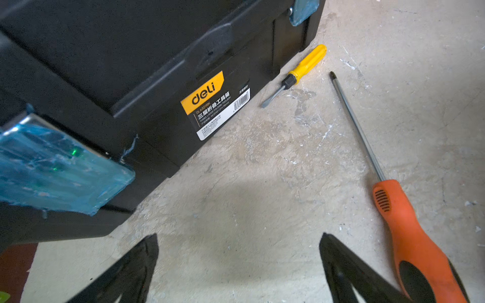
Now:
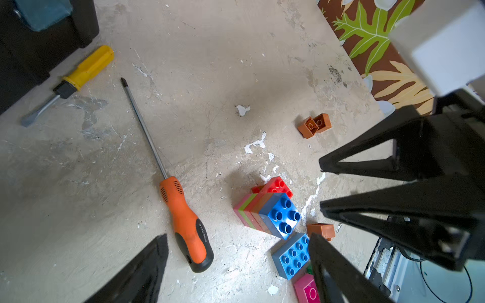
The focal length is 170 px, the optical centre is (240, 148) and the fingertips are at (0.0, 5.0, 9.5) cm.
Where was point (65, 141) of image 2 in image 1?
[282, 123]
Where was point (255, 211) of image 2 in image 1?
out of view
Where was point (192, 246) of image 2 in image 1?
[444, 296]
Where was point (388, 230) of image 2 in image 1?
out of view
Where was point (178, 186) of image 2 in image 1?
[405, 196]
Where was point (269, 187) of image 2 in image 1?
out of view
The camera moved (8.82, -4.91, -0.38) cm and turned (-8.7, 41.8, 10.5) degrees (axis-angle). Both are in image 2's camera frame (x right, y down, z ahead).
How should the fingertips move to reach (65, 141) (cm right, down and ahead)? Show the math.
Match in image 1: (282, 123)
Lens distortion: small
Corrected for the turn = (282, 123) rotated by (8.7, -41.8, -10.5) degrees = (140, 95)
Shift in x = 140 - 65 = 75 px
Pixels from centre = 140 - 240 = -100 px
Depth = (focal length * move right - pixels from centre * move ahead) / shift = (170 * 8.82 - (-100) * (-0.38)) / 75 = (1499.4 - 38) / 75 = 1461.4 / 75 = 19.5 cm
Right of the camera = (x - centre x) * depth / focal length = (65 - 240) * 19.5 / 170 = -20.1 cm
Down from the camera = (y - centre y) * depth / focal length = (141 - 148) * 19.5 / 170 = -0.8 cm
From the fingertips = (right, down, depth) - fingertips = (-20.1, -0.8, 19.5) - (0.0, 5.0, 9.5) = (-20.1, -5.8, 10.0) cm
Between the fingers? no
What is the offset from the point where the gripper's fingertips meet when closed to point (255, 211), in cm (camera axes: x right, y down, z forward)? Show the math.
Match in image 1: out of view, so can't triangulate
Estimated depth ~ 19.3 cm
Right of the camera ~ 1.7 cm
Down from the camera ~ 6.7 cm
From the fingertips = (right, down, depth) - fingertips = (1.7, 6.7, 19.3) - (0.0, 5.0, 9.5) = (1.7, 1.7, 9.8) cm
Between the fingers? no
